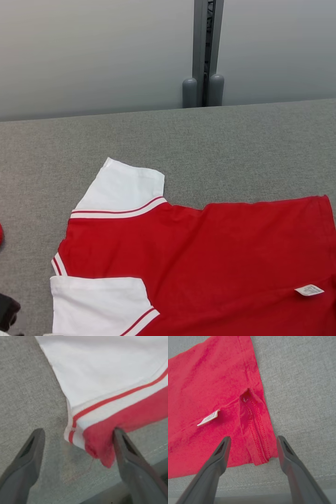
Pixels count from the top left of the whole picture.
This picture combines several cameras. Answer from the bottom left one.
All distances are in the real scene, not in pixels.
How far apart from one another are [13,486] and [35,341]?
125 millimetres

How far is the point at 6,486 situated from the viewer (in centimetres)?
6.9

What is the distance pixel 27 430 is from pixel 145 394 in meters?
0.107

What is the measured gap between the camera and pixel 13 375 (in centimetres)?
14.5

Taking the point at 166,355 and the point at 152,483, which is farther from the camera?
the point at 166,355

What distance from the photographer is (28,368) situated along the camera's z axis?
5.80 inches

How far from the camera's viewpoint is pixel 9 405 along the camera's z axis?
14.5 cm

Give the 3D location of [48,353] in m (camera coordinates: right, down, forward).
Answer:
(-0.030, -0.056, 0.143)

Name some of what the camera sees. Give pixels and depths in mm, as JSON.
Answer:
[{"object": "white sleeve", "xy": [110, 350], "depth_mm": 145}]

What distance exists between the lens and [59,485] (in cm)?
15.9

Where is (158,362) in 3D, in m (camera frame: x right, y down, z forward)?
(0.066, -0.051, 0.151)

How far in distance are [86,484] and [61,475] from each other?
0.086ft

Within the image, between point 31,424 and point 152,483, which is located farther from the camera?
point 31,424

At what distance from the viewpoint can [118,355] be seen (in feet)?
0.480

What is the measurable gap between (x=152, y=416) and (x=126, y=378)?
4.0 centimetres

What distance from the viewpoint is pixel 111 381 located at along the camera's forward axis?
14.7cm

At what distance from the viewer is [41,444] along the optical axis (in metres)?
0.102

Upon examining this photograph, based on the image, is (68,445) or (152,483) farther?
(68,445)
